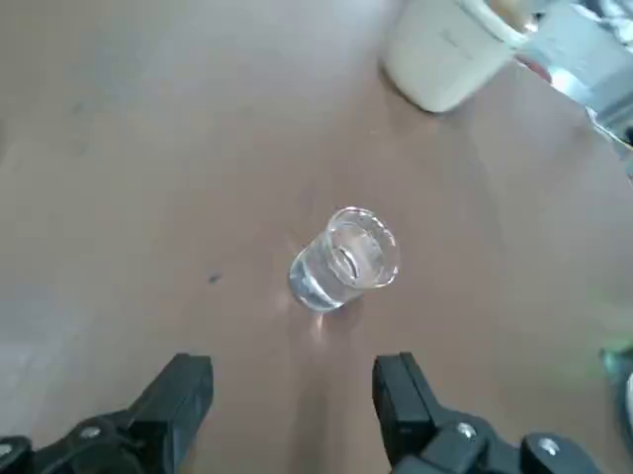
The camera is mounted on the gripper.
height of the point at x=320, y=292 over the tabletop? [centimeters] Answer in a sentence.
Its height is 2.6 cm.
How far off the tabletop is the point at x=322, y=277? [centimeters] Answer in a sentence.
Its height is 4.1 cm.
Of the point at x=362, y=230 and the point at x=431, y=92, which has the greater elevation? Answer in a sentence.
It's the point at x=362, y=230.
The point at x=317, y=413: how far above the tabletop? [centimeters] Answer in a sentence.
It's 0.0 cm up.
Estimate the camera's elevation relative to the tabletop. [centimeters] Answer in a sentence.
The camera is at 26.2 cm.
